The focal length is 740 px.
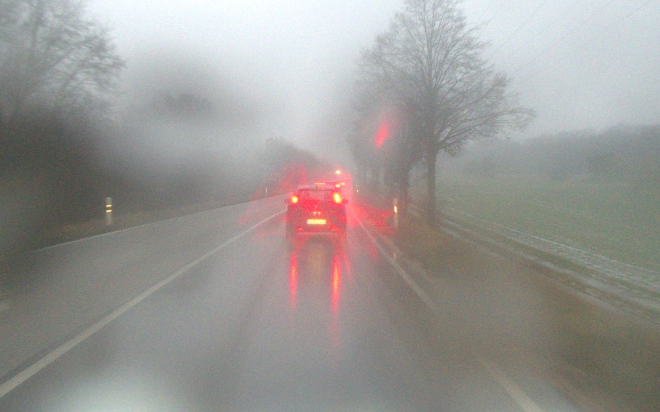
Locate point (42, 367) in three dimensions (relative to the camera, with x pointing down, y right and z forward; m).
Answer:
(1.25, -2.34, 6.00)

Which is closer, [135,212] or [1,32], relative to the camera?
[135,212]

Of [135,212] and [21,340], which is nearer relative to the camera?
[21,340]

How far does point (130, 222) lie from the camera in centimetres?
2399

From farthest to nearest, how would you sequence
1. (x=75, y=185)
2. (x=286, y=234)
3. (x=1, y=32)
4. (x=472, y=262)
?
(x=1, y=32)
(x=75, y=185)
(x=286, y=234)
(x=472, y=262)

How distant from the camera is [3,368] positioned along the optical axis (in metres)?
6.10

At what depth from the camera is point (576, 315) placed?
27.1 ft

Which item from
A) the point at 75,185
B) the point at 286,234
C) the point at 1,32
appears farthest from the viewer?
the point at 1,32

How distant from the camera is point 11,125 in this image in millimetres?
28661

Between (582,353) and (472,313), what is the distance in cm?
222

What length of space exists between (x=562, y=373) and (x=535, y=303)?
294 centimetres

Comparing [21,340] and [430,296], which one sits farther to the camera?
[430,296]

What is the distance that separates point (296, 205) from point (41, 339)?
12187mm

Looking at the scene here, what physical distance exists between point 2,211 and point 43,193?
13.8ft

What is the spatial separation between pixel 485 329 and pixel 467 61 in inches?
1295

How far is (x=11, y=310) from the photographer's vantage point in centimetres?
849

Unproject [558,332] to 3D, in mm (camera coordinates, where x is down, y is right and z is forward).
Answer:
(1256, 2367, 7796)

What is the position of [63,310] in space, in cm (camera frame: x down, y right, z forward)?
(116, -310, 859)

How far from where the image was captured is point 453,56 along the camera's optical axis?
40590 mm

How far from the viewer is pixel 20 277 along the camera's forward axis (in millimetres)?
11397

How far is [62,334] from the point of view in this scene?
7100mm

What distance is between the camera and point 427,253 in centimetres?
1625

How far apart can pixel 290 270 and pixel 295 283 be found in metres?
0.36
